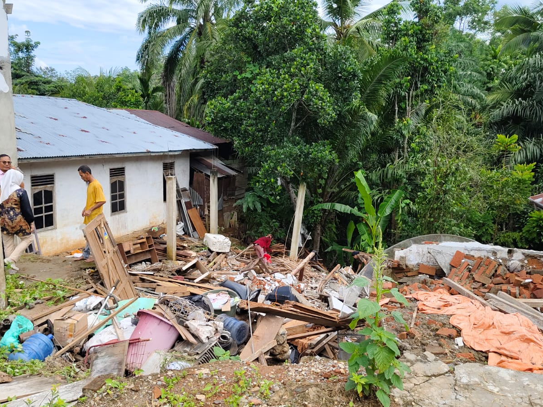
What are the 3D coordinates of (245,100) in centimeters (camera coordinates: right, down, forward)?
(-75, -298, 1279)

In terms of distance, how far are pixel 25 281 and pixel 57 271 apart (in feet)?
2.44

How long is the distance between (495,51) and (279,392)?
24741mm

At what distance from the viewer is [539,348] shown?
5027mm

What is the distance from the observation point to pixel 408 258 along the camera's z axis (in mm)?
9170

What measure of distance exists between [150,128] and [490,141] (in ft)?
37.6

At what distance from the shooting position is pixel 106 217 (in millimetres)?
11238

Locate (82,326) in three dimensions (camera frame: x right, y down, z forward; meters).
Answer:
(-2.43, 1.59, 5.84)

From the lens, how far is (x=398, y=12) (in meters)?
12.8

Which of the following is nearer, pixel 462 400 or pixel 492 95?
pixel 462 400

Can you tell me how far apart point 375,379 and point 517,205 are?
12.0 m

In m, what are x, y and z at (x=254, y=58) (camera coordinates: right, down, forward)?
(-0.48, -4.19, 12.77)

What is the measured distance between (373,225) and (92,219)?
5.53 metres

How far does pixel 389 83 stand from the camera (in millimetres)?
12601

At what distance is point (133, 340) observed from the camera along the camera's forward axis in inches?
213

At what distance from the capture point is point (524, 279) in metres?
7.55

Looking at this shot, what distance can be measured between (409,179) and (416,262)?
4.69 meters

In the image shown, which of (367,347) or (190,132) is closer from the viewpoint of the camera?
(367,347)

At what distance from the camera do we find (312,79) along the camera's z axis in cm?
1164

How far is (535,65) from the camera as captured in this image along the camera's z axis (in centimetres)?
1723

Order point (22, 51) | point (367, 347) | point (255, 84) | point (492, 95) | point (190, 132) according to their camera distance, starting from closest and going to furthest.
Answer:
1. point (367, 347)
2. point (255, 84)
3. point (190, 132)
4. point (492, 95)
5. point (22, 51)

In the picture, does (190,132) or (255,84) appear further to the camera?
(190,132)

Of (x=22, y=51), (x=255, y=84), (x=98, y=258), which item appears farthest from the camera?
(x=22, y=51)
